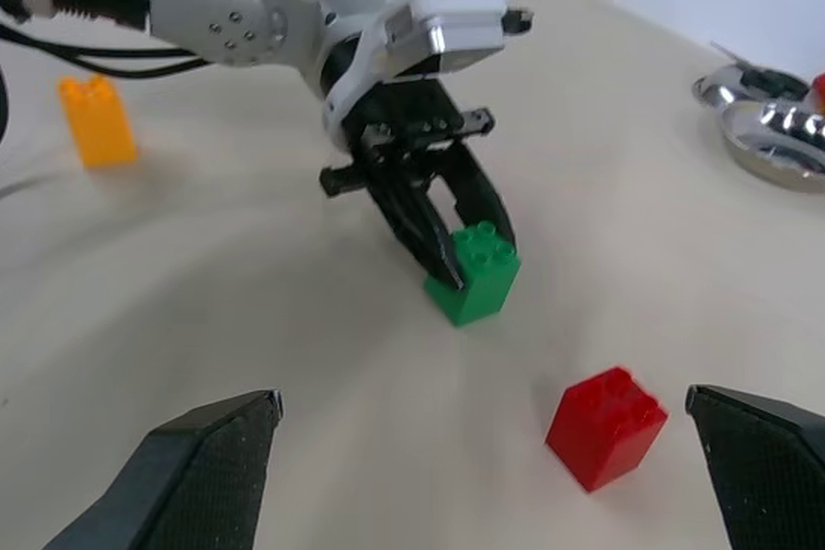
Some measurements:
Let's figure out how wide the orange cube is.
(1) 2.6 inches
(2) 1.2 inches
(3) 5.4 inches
(2) 1.2 inches
